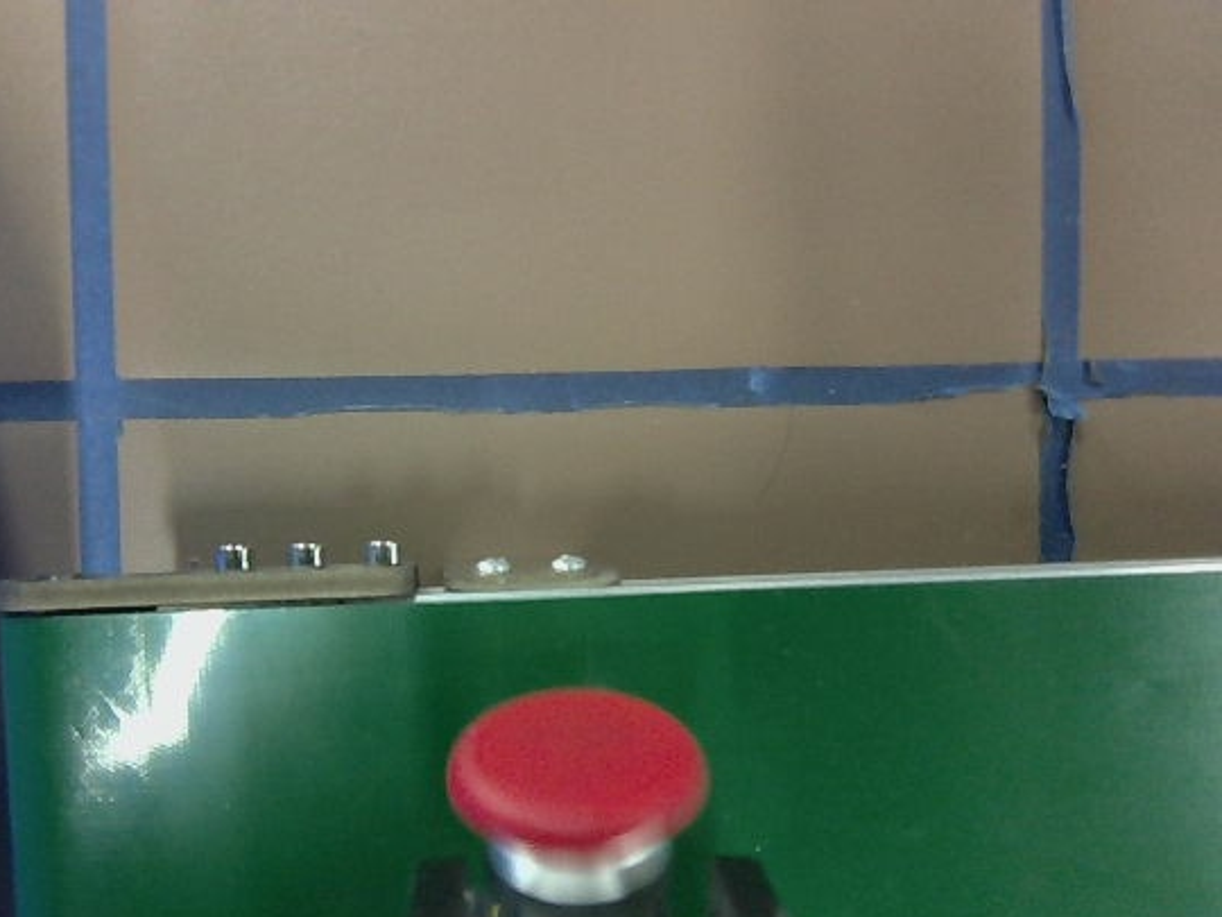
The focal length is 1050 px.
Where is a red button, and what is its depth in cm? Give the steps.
Position in the image: (566, 770)
Edges: (449, 770), (707, 770)
Apparent size = 707 - 449 = 258 px
Real size ≈ 4.3 cm
Depth = focal length * real size / apparent size = 1050 * 4.3 / 258 = 17.5 cm
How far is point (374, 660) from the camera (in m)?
0.193
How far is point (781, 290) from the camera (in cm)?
26.6
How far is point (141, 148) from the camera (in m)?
0.258
